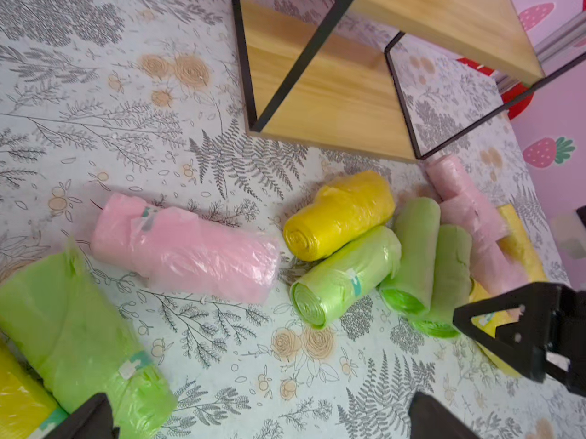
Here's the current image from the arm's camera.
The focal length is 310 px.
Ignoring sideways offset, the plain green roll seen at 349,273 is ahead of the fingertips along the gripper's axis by 191 mm.
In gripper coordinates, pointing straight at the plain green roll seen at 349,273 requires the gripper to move down.
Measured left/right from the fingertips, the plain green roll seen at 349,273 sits 82 mm to the right.
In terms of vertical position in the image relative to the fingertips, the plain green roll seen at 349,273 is further up.
